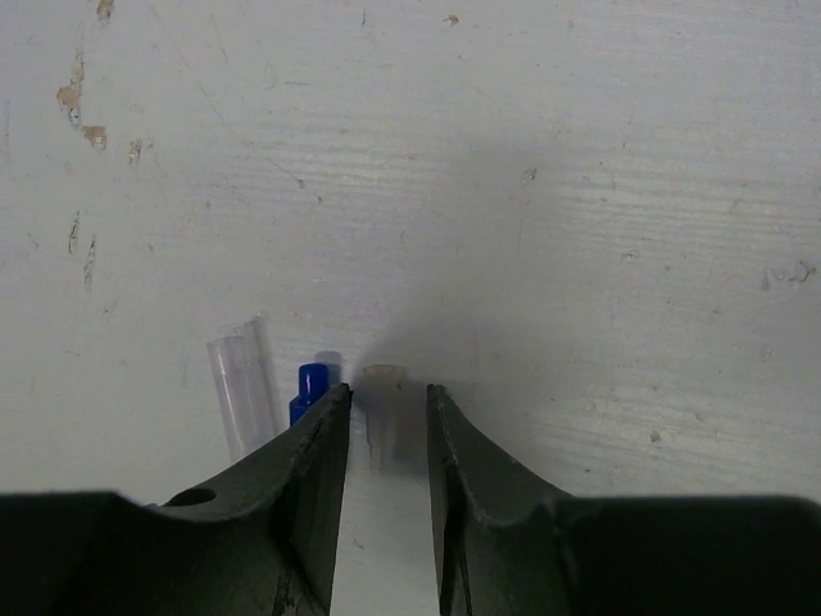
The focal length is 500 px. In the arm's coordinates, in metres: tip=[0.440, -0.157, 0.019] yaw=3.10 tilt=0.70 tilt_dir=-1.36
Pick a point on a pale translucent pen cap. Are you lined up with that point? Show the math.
Pale translucent pen cap: pixel (381, 407)
Where the gripper would land, going straight down: (395, 389)
Error right in the picture ≈ -0.005 m
Error up in the picture ≈ -0.006 m
Picture right, in the arm's axes = (cos(yaw), sin(yaw)) = (cos(3.10), sin(3.10)) = (-0.999, 0.042)
Picture up, in the arm's axes = (-sin(yaw), cos(yaw)) = (-0.042, -0.999)
Move = error right × picture right + error up × picture up = -0.005 × (-0.999, 0.042) + (-0.006) × (-0.042, -0.999) = (0.005, 0.006) m
Target = tip + move = (0.440, -0.157) + (0.005, 0.006) = (0.445, -0.151) m
Distance to move = √(0.005² + 0.006²) = 0.008 m
Lined up (within 0.02 m)? 0.008 < 0.02, so yes
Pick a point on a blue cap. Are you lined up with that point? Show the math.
Blue cap: pixel (311, 385)
Where the gripper would land, going straight down: (395, 389)
Error right in the picture ≈ -0.025 m
Error up in the picture ≈ 0.002 m
Picture right, in the arm's axes = (cos(yaw), sin(yaw)) = (cos(3.10), sin(3.10)) = (-0.999, 0.042)
Picture up, in the arm's axes = (-sin(yaw), cos(yaw)) = (-0.042, -0.999)
Move = error right × picture right + error up × picture up = -0.025 × (-0.999, 0.042) + 0.002 × (-0.042, -0.999) = (0.025, -0.003) m
Target = tip + move = (0.440, -0.157) + (0.025, -0.003) = (0.465, -0.160) m
Distance to move = √(0.025² + (-0.003)²) = 0.025 m
Lined up (within 0.02 m)? 0.025 ≥ 0.02, so no
